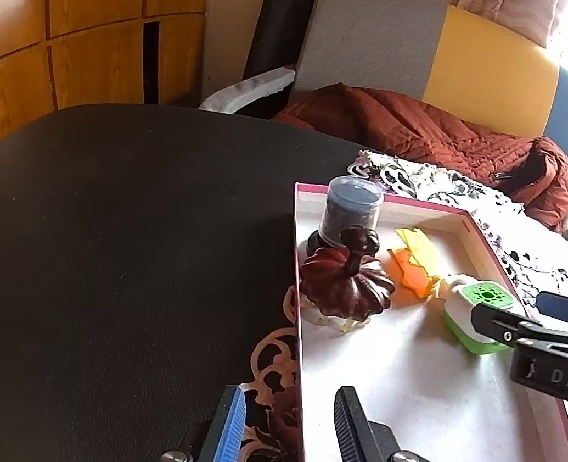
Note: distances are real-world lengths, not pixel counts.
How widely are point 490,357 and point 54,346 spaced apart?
329mm

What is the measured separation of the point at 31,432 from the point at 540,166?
3.055ft

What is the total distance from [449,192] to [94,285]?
1.371 feet

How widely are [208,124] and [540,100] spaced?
3.032 feet

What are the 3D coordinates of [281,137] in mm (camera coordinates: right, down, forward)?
(-3, -139, 487)

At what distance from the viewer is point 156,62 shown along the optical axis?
40.03 inches

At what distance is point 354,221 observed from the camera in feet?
0.80

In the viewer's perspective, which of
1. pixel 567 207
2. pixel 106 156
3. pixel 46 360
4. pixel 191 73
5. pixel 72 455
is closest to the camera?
pixel 72 455

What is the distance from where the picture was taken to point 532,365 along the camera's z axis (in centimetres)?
11.3

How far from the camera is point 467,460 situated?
5.94 inches

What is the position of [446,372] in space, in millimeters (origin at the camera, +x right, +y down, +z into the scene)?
(116, 95, 203)

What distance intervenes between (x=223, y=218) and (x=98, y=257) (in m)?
0.12

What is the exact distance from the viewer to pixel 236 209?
1.088 ft

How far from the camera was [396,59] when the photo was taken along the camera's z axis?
862mm

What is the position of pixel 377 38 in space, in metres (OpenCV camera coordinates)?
(0.263, -0.585, 0.861)

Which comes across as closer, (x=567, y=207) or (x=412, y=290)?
(x=412, y=290)

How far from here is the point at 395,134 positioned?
2.192 feet

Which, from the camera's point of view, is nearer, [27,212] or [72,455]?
[72,455]

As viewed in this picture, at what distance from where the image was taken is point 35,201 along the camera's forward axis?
12.81 inches

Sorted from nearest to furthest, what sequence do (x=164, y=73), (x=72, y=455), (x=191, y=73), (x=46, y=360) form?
(x=72, y=455) → (x=46, y=360) → (x=164, y=73) → (x=191, y=73)

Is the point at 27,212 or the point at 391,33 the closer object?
the point at 27,212

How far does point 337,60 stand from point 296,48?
16.1 centimetres

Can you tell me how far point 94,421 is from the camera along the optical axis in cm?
15.4
